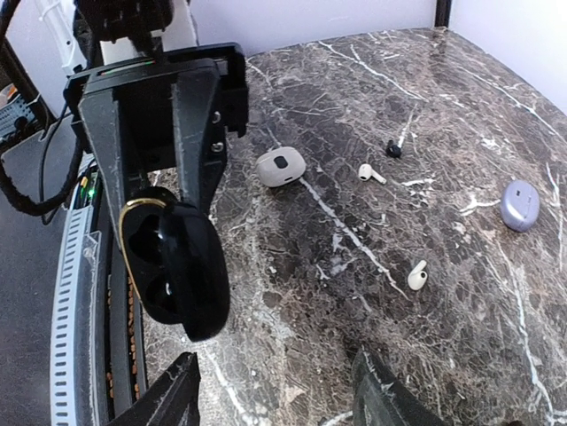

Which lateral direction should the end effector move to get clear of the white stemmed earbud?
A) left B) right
A
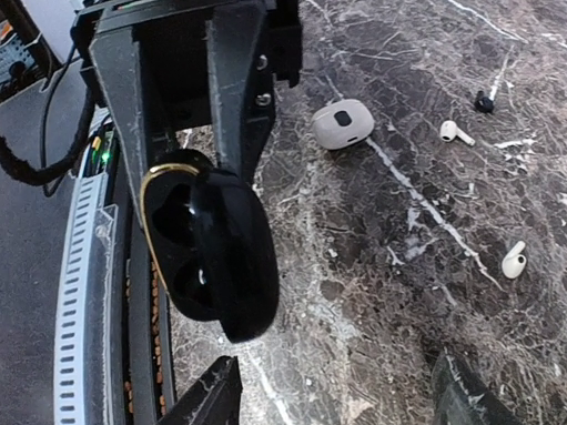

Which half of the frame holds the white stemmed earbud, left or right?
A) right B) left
A
